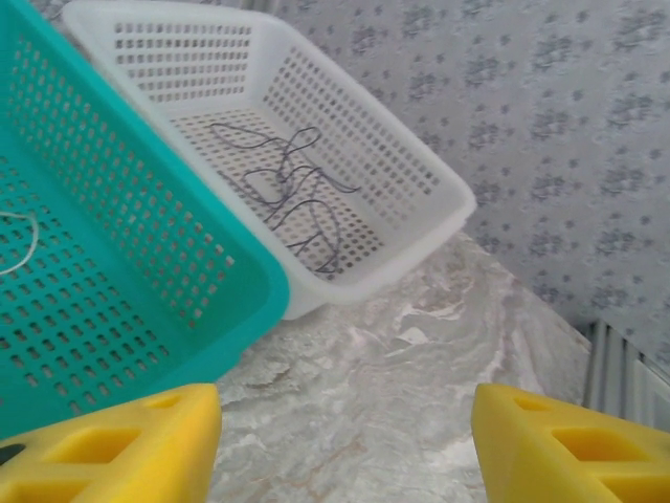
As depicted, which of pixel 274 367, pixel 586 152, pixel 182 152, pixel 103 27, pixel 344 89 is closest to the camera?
pixel 182 152

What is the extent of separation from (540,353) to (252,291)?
0.39 meters

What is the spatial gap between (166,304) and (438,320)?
278 mm

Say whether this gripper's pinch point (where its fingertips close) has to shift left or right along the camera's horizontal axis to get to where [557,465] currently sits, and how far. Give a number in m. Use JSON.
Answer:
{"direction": "right", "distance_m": 0.030}

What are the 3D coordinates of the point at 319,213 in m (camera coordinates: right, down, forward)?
(-0.023, -0.044, 0.463)

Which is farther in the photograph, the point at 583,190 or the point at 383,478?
the point at 583,190

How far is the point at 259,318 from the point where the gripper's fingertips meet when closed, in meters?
0.14

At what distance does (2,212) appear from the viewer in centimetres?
30.0

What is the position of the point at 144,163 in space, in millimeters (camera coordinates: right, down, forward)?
(-132, -60, 277)

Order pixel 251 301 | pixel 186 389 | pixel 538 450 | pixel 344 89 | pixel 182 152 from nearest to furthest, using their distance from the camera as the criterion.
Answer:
1. pixel 538 450
2. pixel 186 389
3. pixel 251 301
4. pixel 182 152
5. pixel 344 89

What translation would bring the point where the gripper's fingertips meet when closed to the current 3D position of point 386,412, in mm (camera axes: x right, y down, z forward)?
(39, 102, 257)

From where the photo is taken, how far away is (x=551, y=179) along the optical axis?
0.56 metres

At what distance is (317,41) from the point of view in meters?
0.66

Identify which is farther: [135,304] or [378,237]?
[378,237]

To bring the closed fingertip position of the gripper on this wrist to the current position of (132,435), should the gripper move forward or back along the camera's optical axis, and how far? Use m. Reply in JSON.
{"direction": "back", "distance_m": 0.023}

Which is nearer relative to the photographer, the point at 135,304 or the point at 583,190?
the point at 135,304

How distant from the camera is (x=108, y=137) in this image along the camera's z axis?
11.35 inches

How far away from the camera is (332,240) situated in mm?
445

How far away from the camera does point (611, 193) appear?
0.53 meters

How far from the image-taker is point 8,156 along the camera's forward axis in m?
0.34

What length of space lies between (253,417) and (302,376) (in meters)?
0.05

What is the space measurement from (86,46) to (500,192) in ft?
1.74

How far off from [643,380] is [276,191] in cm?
54.9

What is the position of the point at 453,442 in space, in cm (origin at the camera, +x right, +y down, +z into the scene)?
(10.0, 16.8, 36.0)

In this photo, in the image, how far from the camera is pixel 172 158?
0.894 feet

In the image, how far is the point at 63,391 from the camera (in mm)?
255

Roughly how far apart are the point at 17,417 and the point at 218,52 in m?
0.40
